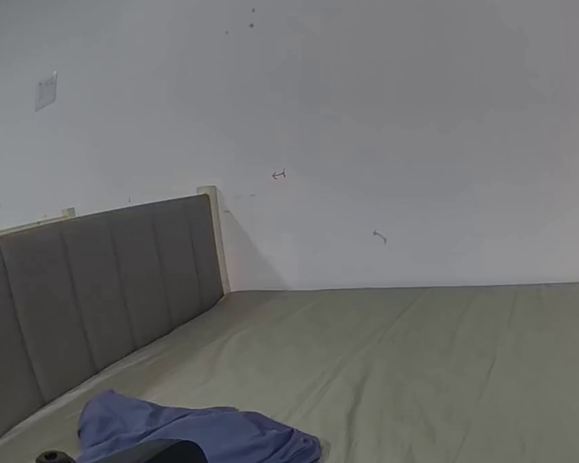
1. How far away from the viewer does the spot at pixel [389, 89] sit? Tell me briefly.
About 44.7 inches from the camera.
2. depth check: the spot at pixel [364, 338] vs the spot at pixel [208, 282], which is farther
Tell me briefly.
The spot at pixel [208, 282], by depth.
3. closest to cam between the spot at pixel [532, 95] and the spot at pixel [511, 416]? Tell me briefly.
Closer: the spot at pixel [511, 416]
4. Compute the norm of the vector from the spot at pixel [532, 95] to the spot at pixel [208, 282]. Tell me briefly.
Looks like 47.4 inches.
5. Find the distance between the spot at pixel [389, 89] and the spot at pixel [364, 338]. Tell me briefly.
About 29.8 inches.
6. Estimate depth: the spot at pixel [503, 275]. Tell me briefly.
42.1 inches from the camera.
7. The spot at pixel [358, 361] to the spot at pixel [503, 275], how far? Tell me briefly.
They're about 25.1 inches apart.
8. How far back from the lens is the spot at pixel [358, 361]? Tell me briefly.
29.0 inches.
